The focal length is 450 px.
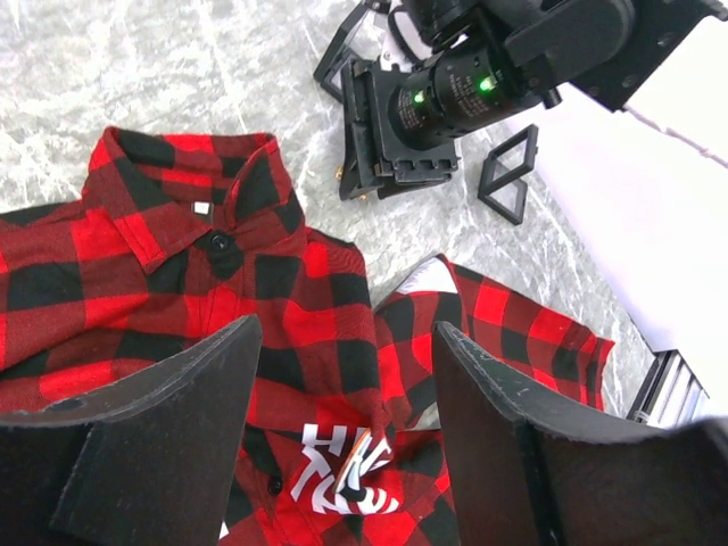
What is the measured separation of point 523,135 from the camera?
52.0cm

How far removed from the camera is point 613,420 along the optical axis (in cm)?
7.2

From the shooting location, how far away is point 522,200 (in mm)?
579

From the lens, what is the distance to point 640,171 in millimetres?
583

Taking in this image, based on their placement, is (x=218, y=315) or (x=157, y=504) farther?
(x=218, y=315)

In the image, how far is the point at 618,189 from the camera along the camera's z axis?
2.012 ft

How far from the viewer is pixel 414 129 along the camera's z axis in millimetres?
328

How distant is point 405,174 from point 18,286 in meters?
0.270

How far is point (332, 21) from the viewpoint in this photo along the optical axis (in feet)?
1.664

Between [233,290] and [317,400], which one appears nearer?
[317,400]

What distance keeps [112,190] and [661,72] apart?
0.332 meters

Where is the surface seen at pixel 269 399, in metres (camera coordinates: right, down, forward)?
(-0.059, 0.078, 0.280)

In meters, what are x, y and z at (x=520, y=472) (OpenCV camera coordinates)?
(0.024, 0.029, 0.066)

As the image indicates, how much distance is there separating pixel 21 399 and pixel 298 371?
0.532 feet

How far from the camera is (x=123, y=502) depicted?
0.068 m

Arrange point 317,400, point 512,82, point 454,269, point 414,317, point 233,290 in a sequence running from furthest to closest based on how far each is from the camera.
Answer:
1. point 454,269
2. point 414,317
3. point 233,290
4. point 317,400
5. point 512,82

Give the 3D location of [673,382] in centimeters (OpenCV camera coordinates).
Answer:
(45.4, 15.6, 64.2)

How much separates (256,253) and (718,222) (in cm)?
57.1

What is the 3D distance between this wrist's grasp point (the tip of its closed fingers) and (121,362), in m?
0.186

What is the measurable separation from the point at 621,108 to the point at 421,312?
21.8 cm

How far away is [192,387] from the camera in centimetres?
9.3

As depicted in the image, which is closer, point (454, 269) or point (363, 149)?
point (363, 149)

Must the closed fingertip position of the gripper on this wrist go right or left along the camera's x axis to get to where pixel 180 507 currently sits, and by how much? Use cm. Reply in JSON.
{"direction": "left", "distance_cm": 3.1}

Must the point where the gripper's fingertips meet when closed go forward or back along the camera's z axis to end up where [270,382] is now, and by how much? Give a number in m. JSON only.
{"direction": "forward", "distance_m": 0.142}

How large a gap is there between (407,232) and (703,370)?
1.753 ft

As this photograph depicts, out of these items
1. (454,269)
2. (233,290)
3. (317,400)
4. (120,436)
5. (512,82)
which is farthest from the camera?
(454,269)

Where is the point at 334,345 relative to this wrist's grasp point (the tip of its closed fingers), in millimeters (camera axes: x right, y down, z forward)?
(-13, 29, 151)
